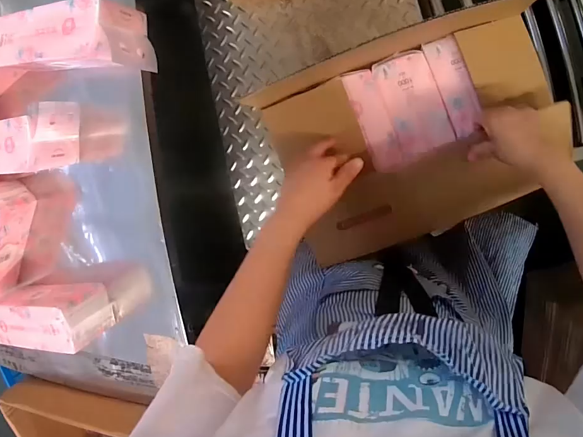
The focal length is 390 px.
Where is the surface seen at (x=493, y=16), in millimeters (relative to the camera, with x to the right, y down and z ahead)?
(303, -287, 458)

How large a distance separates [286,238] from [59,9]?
435 mm

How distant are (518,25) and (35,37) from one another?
28.04 inches

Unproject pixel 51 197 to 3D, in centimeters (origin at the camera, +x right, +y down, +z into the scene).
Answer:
(-48.7, -3.4, 68.3)

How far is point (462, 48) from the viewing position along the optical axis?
483 millimetres

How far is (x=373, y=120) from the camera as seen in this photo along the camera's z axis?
1.791ft

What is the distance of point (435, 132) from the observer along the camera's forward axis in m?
0.531

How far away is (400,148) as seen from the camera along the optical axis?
21.59 inches

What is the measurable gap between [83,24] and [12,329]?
22.04 inches

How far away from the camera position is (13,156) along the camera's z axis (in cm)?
47.5

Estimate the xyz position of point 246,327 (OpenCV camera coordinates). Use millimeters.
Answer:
(-44, 110, 378)

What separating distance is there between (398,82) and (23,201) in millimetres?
674

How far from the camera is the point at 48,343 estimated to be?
55.5 centimetres

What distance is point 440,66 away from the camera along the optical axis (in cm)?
50.6

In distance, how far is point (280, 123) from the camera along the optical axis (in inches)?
21.66

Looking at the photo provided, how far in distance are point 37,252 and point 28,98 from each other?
33.6cm

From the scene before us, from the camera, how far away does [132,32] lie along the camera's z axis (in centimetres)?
49.2
